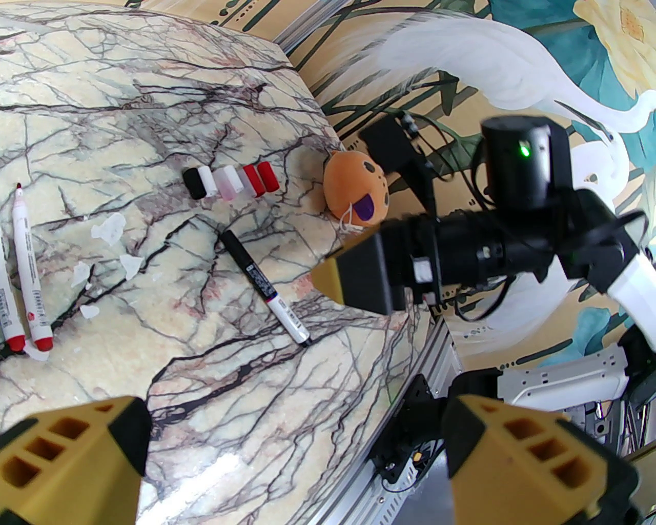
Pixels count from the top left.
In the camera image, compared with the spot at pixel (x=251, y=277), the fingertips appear lower.
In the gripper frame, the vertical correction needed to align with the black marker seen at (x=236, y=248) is 7 centimetres down.
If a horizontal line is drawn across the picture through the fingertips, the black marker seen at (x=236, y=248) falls above it.
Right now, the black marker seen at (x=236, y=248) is 25 centimetres from the gripper tips.
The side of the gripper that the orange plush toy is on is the right.
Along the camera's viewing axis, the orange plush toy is 45 centimetres out.
